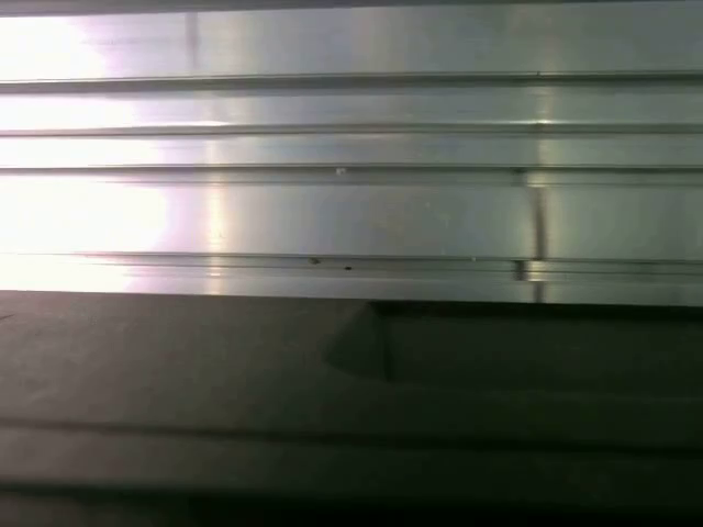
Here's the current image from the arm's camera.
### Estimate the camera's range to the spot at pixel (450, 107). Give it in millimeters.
190 millimeters.

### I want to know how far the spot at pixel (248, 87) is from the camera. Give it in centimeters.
Around 19.5 centimeters.

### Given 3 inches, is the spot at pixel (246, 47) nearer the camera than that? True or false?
false

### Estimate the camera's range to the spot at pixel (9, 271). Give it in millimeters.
About 221 millimeters.

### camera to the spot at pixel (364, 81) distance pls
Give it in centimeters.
Estimated at 19.1 centimeters.

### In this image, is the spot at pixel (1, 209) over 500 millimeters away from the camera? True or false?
false

